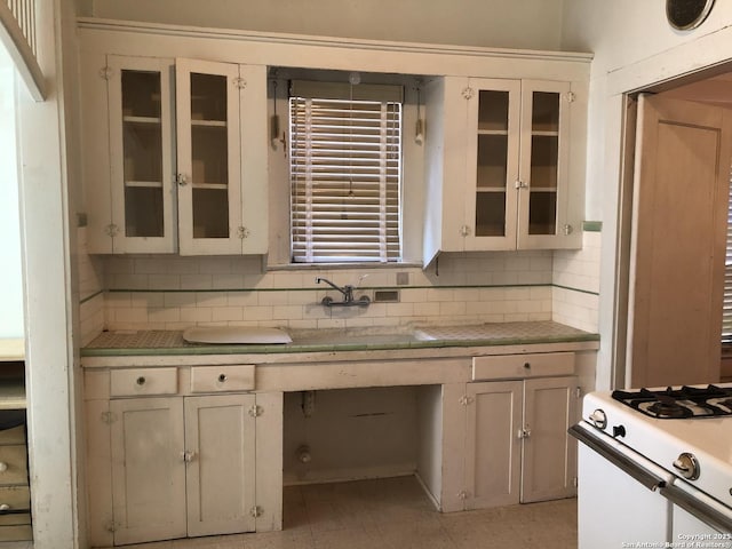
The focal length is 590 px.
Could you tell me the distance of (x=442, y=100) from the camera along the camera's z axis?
3139 mm

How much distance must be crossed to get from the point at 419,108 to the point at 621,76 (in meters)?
1.08

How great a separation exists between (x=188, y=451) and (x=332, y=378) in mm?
747

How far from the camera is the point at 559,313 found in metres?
3.57

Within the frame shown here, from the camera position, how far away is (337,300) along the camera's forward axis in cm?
338

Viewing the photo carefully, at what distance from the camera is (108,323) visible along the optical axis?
3.15 meters

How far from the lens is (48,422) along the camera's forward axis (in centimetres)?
255

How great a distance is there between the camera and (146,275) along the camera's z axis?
10.4 feet

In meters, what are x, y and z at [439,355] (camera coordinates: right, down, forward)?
(0.37, 0.40, 2.97)

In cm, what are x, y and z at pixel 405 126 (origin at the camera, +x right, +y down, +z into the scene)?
(23, -85, 341)

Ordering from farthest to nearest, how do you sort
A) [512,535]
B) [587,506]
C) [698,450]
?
[512,535]
[587,506]
[698,450]

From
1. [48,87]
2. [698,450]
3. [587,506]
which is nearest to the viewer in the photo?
[698,450]

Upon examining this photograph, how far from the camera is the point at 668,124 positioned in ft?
9.79

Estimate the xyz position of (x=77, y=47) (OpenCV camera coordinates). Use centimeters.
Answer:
(-132, -104, 271)

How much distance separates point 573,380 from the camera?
315 centimetres

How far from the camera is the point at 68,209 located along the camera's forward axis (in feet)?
8.27

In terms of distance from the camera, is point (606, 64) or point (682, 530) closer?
point (682, 530)

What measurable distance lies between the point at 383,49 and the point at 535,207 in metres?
1.18

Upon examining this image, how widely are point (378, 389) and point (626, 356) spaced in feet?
4.47

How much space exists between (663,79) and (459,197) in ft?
3.57

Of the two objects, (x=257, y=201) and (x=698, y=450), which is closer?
(x=698, y=450)

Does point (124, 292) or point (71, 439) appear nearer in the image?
point (71, 439)

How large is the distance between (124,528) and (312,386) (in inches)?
42.5
